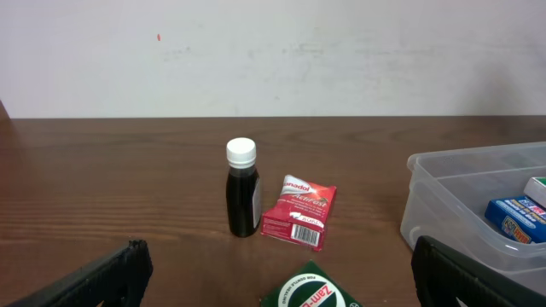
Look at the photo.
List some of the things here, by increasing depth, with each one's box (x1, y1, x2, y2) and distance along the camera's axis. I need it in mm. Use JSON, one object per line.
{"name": "clear plastic bin", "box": [401, 142, 546, 295], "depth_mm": 236}
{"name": "dark bottle", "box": [226, 138, 261, 237], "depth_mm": 286}
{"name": "blue box", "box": [485, 196, 546, 244], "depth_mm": 301}

